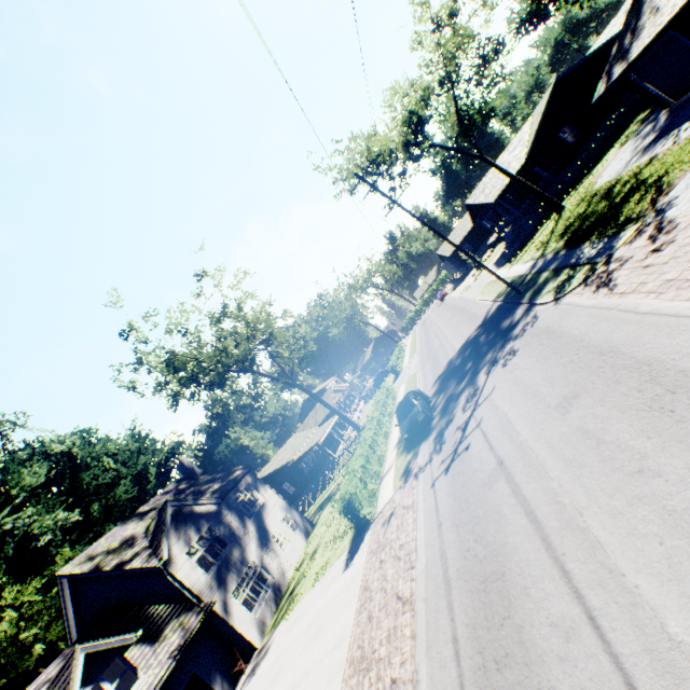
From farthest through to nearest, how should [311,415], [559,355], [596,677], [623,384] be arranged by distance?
[311,415] > [559,355] > [623,384] > [596,677]

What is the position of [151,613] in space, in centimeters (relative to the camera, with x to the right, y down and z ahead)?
(-1042, 1449, 1858)

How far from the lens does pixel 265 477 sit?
1650 inches

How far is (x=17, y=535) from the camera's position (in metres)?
38.7

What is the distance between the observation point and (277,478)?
41.6 metres

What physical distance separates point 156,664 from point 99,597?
7393mm

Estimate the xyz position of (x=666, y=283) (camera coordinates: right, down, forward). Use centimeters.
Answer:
(802, -155, 860)

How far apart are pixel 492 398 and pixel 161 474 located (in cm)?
6085

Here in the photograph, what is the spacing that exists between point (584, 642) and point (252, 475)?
1052 inches

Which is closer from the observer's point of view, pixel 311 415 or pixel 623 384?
pixel 623 384

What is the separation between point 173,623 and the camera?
1752 cm

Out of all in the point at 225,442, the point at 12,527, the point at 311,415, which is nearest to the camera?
the point at 12,527

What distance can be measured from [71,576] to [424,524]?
21.2 meters

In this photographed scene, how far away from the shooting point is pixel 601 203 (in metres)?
18.4

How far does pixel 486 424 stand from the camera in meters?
12.3

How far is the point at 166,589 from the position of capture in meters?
18.9

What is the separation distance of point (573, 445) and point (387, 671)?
6.67 metres

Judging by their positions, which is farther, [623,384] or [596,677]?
[623,384]

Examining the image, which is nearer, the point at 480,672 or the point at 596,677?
the point at 596,677

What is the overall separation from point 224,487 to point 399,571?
1892cm

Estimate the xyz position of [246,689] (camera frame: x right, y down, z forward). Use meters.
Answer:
(-4.45, 15.55, 15.57)

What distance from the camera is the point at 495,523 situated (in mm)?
8203

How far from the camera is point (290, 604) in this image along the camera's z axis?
18438 mm
